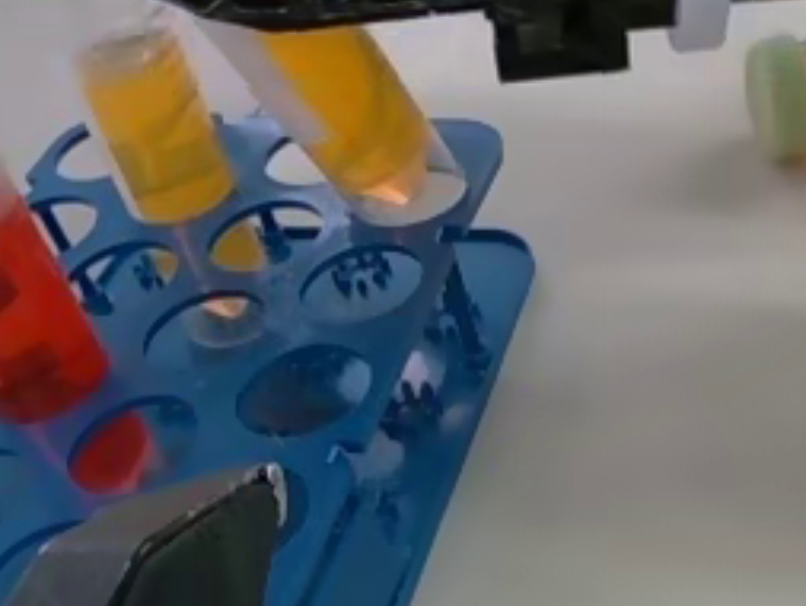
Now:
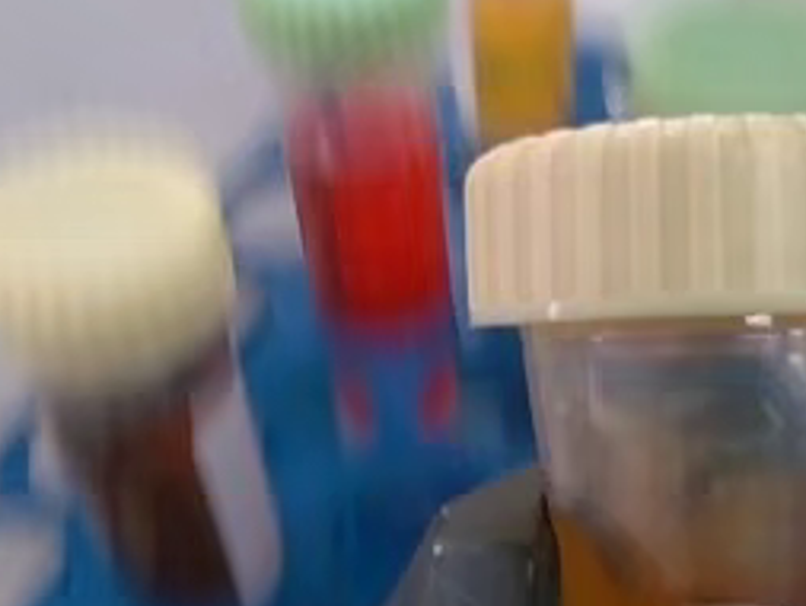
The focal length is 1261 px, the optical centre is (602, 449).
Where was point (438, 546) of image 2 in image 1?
on the gripper
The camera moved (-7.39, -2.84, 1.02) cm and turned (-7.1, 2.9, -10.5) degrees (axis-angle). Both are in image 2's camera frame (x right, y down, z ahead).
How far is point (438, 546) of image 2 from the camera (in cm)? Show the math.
Match in image 1: it moves with the camera, so can't triangulate
Depth ≈ 8.1 cm
